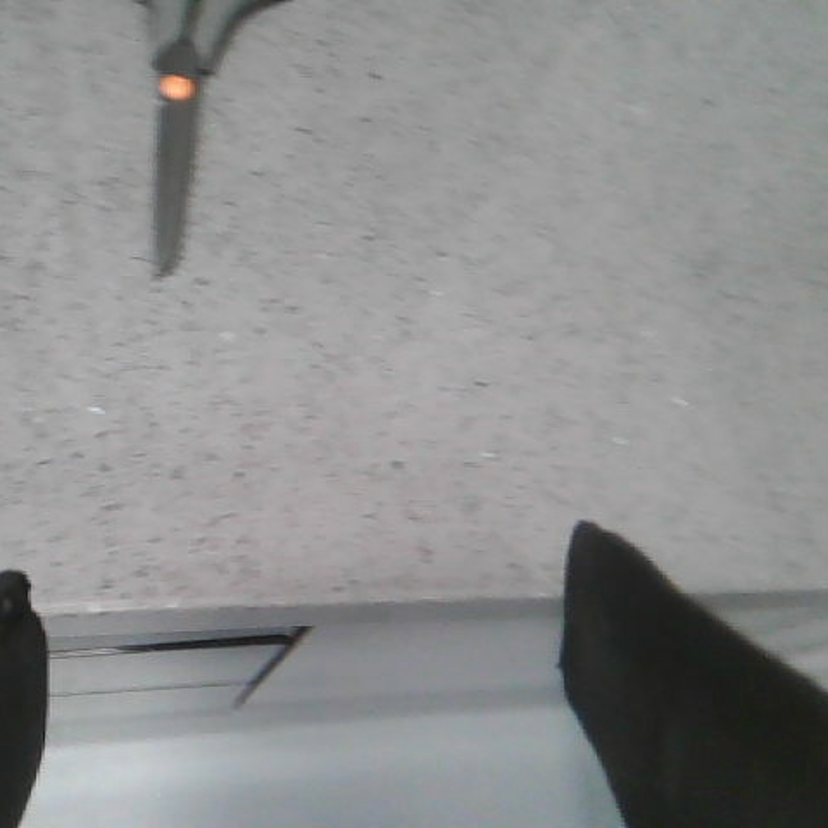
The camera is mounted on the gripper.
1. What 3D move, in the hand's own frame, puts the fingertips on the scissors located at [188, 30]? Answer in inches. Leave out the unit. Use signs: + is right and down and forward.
(-1.9, -3.4, 10.8)
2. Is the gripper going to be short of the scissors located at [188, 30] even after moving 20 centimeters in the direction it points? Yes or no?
yes
